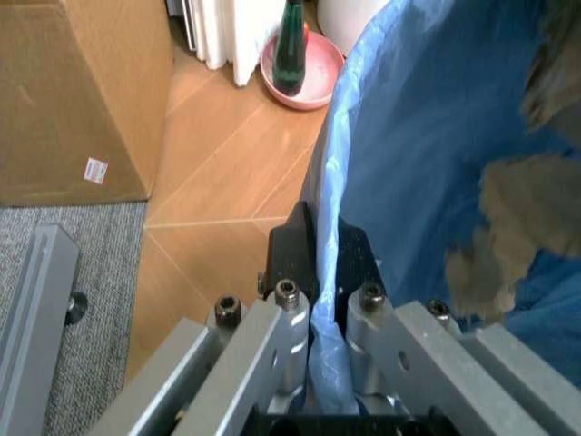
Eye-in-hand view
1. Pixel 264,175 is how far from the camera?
0.613 meters.
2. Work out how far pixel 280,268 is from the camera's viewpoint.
0.099 meters.
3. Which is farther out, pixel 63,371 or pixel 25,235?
Pixel 25,235.
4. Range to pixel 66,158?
0.465 meters.
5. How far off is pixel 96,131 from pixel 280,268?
0.454 meters.
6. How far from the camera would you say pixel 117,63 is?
0.436 meters.
